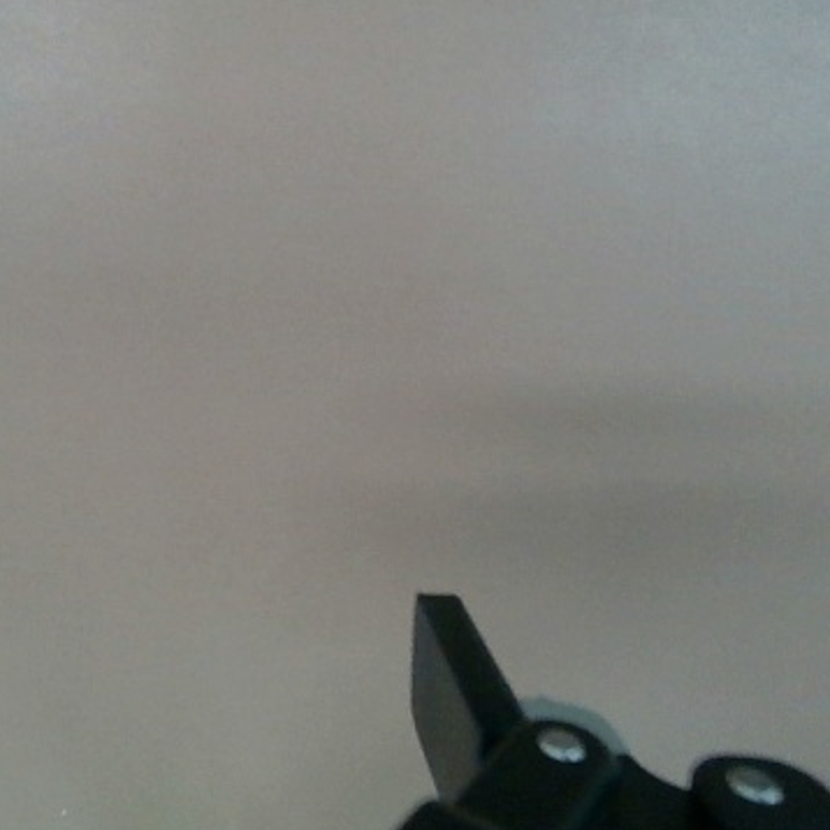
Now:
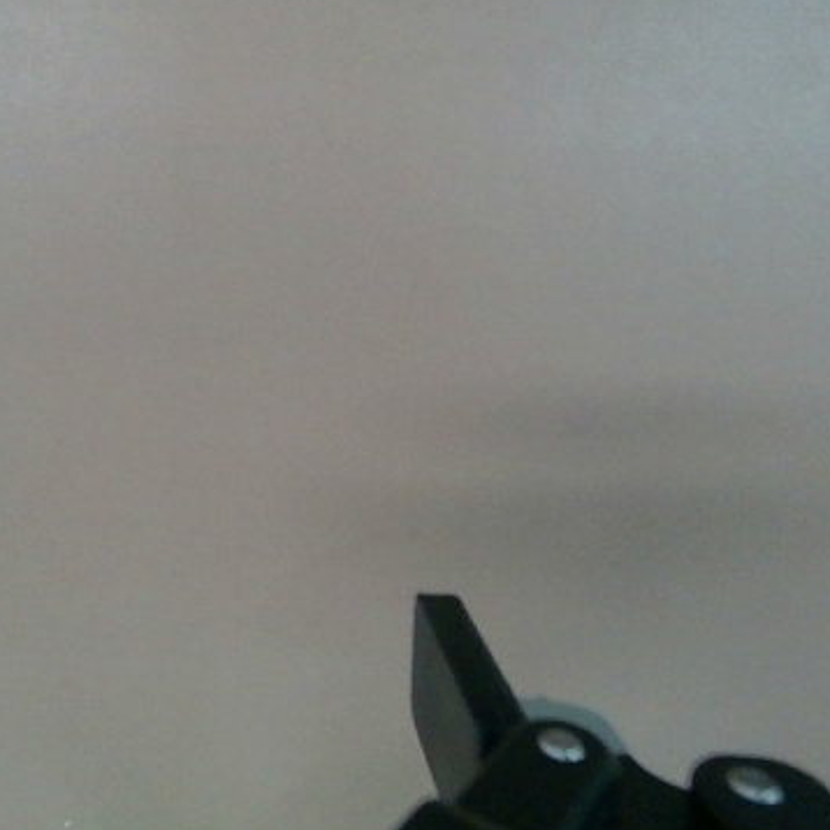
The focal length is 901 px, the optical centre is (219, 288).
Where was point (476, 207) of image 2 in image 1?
[472, 199]
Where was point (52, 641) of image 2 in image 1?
[47, 632]
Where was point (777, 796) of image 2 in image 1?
on the gripper
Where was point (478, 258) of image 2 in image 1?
[474, 250]
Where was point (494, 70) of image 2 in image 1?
[490, 62]
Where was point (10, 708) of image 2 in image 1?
[5, 700]
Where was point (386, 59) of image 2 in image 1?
[382, 50]
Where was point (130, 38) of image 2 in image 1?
[127, 29]
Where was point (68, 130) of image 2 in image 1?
[64, 122]
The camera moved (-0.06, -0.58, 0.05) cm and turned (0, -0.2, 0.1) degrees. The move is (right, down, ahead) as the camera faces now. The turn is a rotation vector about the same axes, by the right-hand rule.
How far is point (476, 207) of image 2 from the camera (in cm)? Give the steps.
Same point in image 1: (472, 199)
Lens distortion: small
Without the rotation = (472, 199) rotated by (0, 0.2, -0.1) degrees = (475, 198)
Disparity in y = 198 - 207 = -9 px, too small to triangulate
Depth ~ 57.8 cm
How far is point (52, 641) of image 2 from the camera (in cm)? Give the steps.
Same point in image 1: (47, 632)
Lens distortion: small
Without the rotation = (47, 632) rotated by (0, 0.2, -0.1) degrees = (51, 632)
Disparity in y = 632 - 641 = -9 px, too small to triangulate
Depth ~ 61.7 cm
